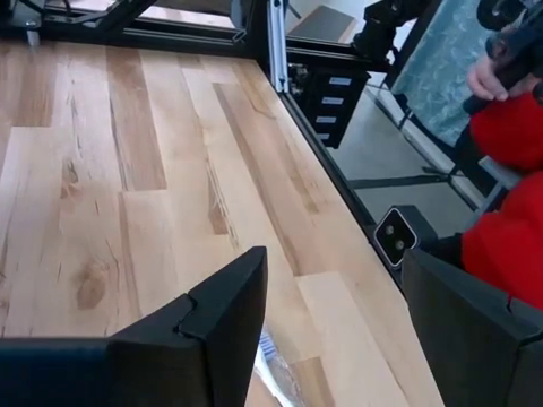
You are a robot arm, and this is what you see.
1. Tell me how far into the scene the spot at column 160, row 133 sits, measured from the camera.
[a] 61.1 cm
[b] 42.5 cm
b
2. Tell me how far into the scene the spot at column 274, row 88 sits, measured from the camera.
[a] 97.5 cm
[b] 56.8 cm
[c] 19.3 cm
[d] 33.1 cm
b
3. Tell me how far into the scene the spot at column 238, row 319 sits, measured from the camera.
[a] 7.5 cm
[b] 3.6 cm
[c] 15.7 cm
a
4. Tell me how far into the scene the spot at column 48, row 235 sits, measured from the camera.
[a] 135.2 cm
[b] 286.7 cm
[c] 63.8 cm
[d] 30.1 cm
d
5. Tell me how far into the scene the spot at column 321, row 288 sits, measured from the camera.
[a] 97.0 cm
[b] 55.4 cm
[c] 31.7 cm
c
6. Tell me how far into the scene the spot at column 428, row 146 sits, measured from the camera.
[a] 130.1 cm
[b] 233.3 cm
b
